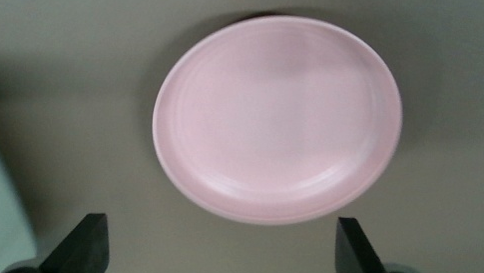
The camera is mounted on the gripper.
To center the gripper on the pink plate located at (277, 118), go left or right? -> Right
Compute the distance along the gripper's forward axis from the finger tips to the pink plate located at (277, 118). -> 6.4 in
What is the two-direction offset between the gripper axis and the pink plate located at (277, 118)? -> 1.4 in right, 1.0 in up
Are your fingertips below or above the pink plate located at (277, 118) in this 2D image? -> Below
